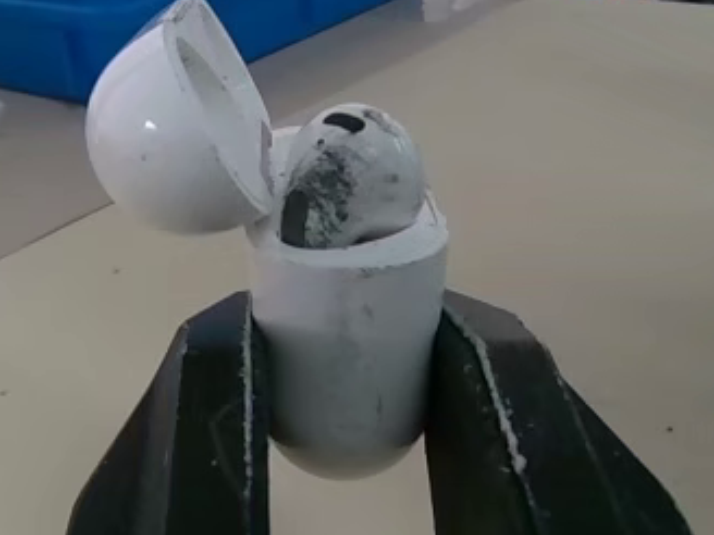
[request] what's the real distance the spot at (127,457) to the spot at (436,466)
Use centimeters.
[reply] 3.2
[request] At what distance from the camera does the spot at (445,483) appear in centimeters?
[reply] 8.2
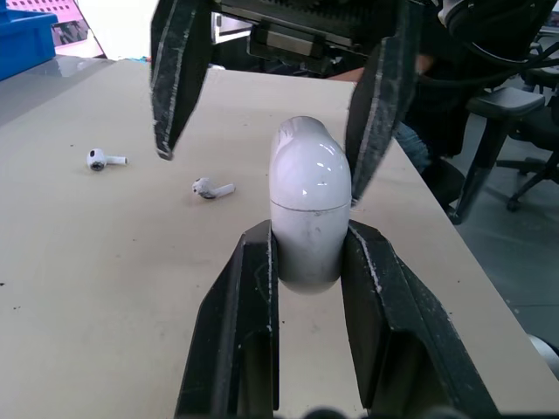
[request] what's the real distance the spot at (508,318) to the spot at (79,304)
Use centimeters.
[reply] 21.8
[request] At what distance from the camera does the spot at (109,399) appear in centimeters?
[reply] 12.9
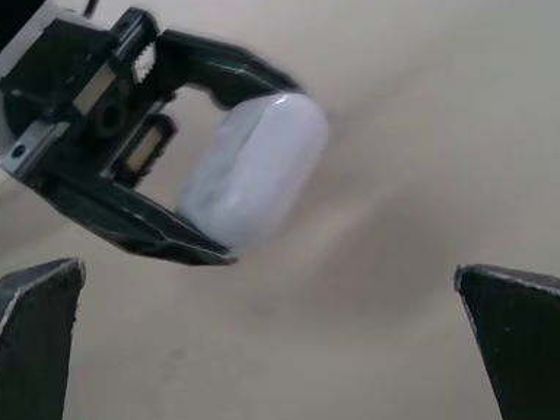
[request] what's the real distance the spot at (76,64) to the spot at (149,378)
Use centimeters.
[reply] 12.2
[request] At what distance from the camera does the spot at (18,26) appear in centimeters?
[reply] 17.8
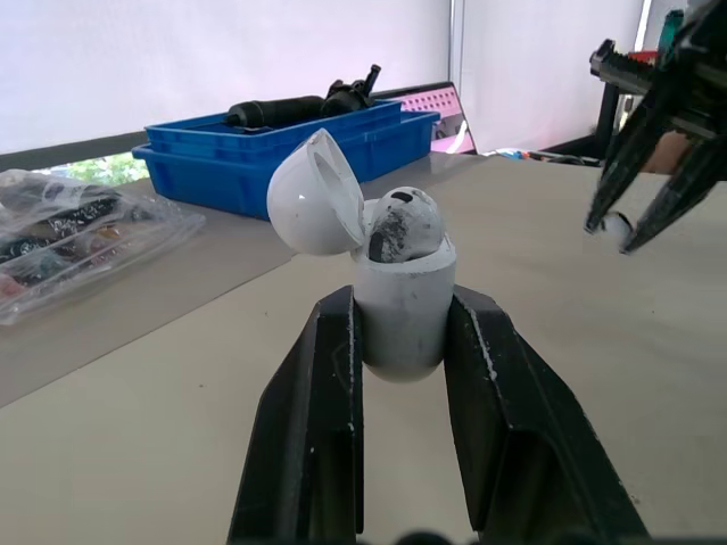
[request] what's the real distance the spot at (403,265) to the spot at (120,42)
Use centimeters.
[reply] 82.4
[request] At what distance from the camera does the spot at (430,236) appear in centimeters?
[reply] 7.9
